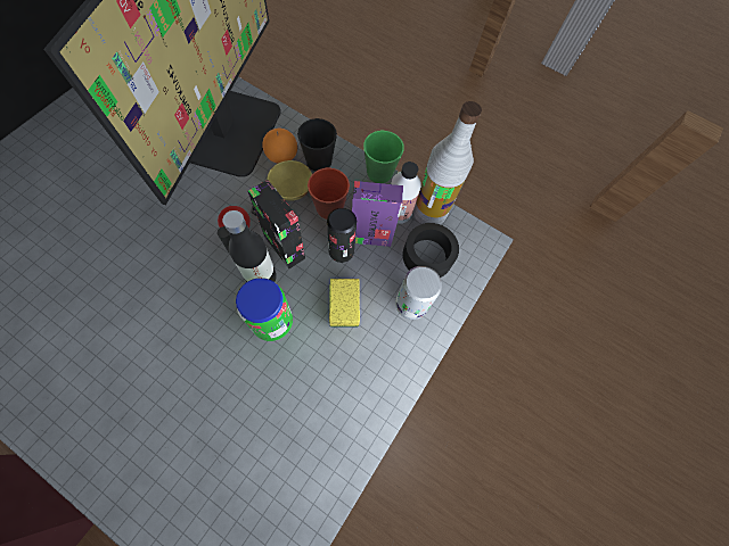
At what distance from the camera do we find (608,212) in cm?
190.0

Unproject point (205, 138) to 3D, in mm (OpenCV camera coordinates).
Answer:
(-360, -305, 912)

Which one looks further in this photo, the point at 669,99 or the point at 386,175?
the point at 669,99

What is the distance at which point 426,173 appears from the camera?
74.8cm

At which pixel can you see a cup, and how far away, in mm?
(318, 138), 891 mm

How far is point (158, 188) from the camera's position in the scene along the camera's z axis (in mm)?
713

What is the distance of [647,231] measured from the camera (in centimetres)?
191.8

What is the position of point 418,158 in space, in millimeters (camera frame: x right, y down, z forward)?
(268, -568, 1999)

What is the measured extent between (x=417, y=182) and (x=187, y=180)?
50.1 cm

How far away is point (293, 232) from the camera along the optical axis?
70.2 cm

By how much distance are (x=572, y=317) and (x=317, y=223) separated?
1355 mm

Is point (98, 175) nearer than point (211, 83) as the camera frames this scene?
No

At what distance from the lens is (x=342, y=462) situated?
689mm

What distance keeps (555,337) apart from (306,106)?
1625mm

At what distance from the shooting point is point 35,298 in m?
0.763

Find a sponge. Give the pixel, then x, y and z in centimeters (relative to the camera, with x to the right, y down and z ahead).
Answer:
[344,303], at (-3.7, 5.7, 75.7)

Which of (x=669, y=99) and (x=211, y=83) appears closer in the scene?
(x=211, y=83)

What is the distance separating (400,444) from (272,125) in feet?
3.887

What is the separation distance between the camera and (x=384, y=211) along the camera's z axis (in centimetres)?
71.7
